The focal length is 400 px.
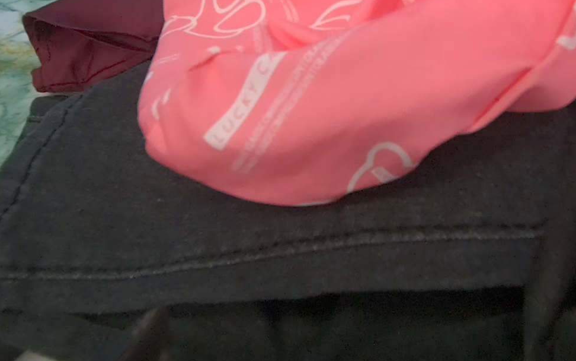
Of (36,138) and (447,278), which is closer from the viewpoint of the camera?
(447,278)

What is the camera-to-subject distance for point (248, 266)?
13.4 centimetres

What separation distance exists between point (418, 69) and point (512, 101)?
0.075 feet

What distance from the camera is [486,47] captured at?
0.079 metres

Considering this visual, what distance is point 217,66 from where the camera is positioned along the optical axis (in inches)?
4.04

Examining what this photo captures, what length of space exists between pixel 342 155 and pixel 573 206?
69mm

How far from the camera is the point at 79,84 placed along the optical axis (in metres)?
0.257

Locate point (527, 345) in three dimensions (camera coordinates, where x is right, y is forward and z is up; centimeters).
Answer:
(6.7, 11.0, -4.3)

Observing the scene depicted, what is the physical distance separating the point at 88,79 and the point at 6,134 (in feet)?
0.158

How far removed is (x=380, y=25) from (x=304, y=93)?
0.077 ft

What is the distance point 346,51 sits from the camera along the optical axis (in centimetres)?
8.7

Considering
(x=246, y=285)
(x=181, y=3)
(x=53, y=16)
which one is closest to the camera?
(x=246, y=285)

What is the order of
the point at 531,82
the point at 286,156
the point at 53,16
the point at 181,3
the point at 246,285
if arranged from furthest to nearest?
the point at 53,16
the point at 181,3
the point at 246,285
the point at 286,156
the point at 531,82

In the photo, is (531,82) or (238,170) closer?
(531,82)

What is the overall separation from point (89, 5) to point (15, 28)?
3.26 inches

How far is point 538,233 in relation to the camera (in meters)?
0.103

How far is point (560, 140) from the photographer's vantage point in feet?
0.348

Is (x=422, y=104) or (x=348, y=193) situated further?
(x=348, y=193)

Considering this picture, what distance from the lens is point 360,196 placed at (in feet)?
0.381

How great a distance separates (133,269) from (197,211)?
0.089 ft

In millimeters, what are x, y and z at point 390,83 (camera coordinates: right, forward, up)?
(23, 85, 20)

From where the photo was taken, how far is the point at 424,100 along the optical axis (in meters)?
0.083

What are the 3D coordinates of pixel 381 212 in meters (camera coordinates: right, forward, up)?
(0.027, 0.112, -0.008)
